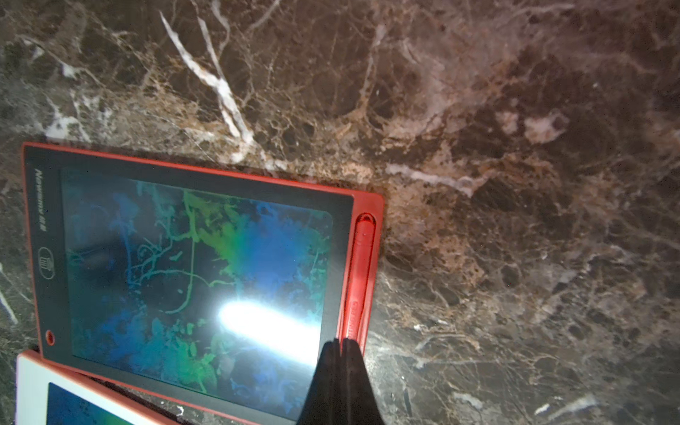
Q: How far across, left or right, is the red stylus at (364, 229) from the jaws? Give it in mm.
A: right 13 mm
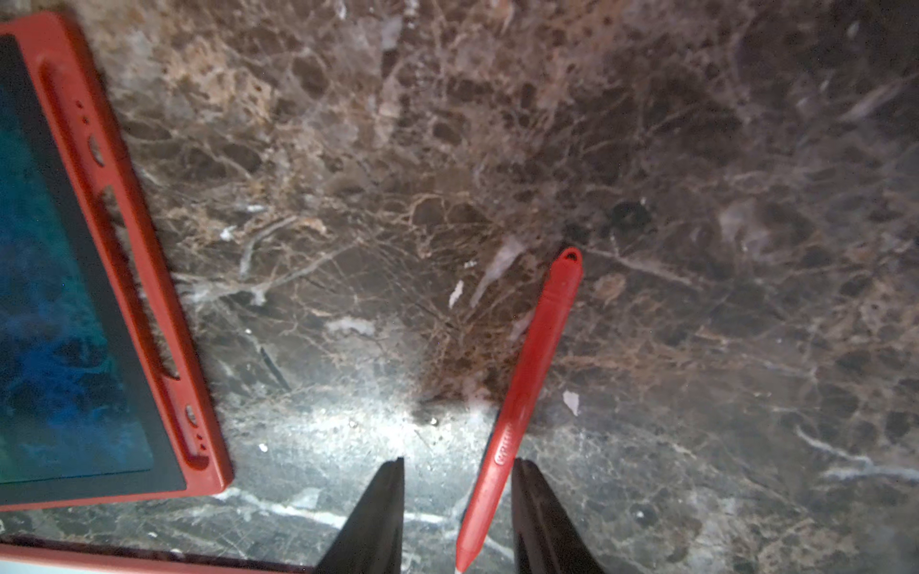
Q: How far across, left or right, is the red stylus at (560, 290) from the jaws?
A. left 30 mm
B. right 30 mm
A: B
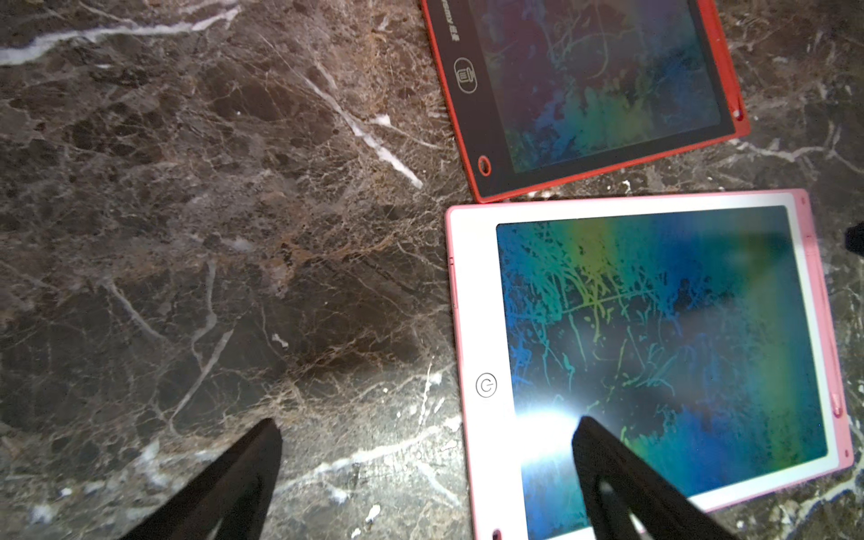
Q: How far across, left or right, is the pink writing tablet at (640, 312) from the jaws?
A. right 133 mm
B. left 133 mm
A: A
